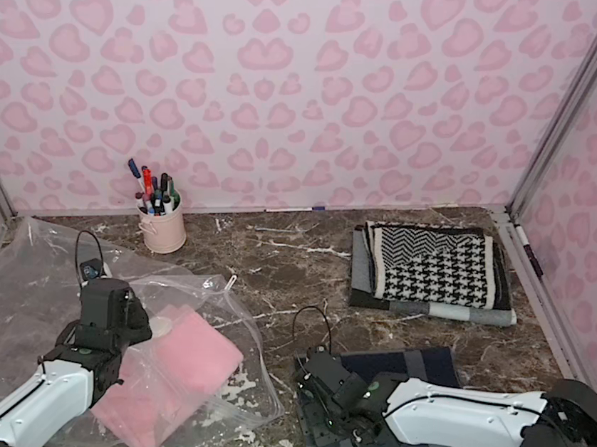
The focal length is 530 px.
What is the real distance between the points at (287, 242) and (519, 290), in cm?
48.7
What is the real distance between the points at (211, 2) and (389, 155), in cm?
49.9
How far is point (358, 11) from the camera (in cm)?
93.4
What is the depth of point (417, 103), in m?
1.07
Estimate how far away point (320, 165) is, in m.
1.18
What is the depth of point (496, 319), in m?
1.01
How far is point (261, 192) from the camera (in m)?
1.24
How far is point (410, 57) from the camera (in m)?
0.99
